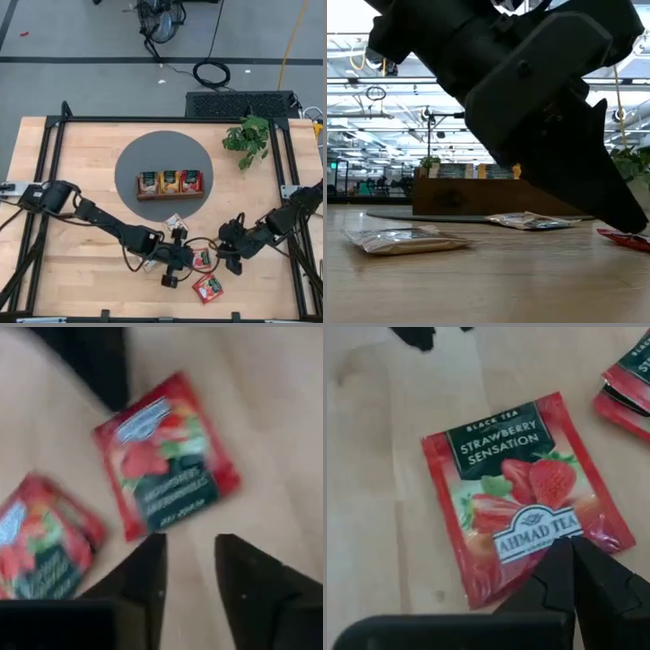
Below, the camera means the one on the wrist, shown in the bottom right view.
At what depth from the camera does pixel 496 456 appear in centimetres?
13.1

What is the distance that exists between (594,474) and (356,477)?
104 mm

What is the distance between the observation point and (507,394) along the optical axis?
0.15 m

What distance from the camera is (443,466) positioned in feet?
0.44

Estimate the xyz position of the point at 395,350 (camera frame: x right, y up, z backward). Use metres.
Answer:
(-0.049, 0.074, -0.175)

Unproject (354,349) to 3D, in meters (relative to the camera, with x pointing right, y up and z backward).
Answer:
(-0.072, 0.076, -0.181)

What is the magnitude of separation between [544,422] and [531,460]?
2.0 centimetres

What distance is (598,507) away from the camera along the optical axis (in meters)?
0.11

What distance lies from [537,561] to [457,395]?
9.0cm

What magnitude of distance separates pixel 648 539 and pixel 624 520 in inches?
0.45

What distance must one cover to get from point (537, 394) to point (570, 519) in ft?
0.21

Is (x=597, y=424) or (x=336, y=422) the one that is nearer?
(x=597, y=424)

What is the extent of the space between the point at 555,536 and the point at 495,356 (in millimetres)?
101

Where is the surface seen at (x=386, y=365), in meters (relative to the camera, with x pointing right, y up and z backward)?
(-0.053, 0.065, -0.171)

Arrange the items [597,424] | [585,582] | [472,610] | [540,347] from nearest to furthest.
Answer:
[585,582] < [472,610] < [597,424] < [540,347]

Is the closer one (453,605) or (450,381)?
(453,605)

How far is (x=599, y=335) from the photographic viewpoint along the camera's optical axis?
15.2 cm

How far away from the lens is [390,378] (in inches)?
6.57

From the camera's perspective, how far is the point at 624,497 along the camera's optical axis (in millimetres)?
115

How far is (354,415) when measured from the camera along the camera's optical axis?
0.16 meters

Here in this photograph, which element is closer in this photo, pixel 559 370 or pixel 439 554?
pixel 439 554

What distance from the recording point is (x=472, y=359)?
16.1 centimetres

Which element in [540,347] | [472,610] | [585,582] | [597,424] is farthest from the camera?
[540,347]
